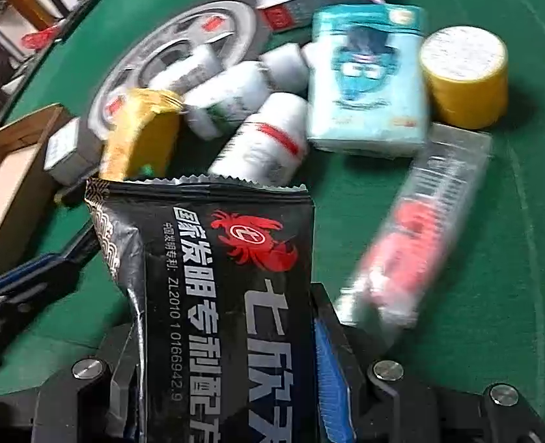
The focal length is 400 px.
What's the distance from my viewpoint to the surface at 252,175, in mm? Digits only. 183
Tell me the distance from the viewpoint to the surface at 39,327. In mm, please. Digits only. 245
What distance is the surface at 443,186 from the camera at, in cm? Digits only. 15.1
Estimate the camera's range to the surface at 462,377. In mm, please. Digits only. 127
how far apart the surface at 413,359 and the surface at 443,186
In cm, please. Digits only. 6.8
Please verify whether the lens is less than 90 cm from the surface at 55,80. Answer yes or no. Yes.
